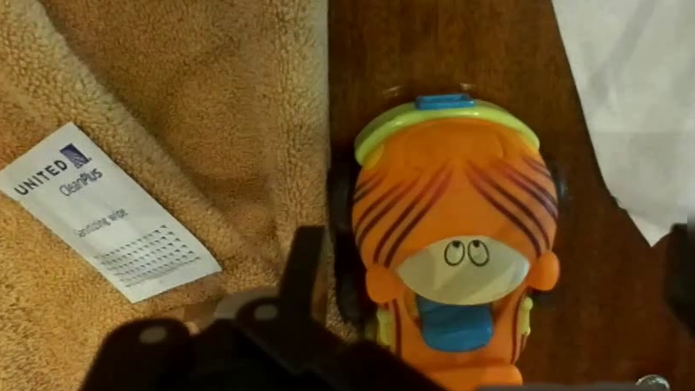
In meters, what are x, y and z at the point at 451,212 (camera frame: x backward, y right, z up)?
(-0.215, 0.036, -0.006)

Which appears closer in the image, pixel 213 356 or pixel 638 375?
pixel 213 356

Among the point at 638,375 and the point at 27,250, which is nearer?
the point at 27,250

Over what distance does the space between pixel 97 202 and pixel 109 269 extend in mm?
41

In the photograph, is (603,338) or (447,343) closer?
(447,343)

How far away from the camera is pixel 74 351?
0.30 metres

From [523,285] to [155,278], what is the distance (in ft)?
0.50

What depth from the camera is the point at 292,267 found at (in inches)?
5.34

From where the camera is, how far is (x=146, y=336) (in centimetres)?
10.9

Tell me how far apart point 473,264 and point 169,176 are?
11.9 cm

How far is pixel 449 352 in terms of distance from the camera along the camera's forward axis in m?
0.24

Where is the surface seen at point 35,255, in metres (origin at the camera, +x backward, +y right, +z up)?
(-0.277, -0.131, -0.025)

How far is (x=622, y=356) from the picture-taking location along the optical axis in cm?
32.0

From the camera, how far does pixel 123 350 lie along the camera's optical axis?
4.22 inches

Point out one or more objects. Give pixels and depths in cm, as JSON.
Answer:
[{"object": "wipe packet", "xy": [104, 212], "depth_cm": 25.4}, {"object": "toy car", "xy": [458, 210], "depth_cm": 21.5}]

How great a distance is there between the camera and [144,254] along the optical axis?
0.865 ft

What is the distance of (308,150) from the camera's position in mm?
237

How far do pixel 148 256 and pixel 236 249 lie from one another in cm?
3.6
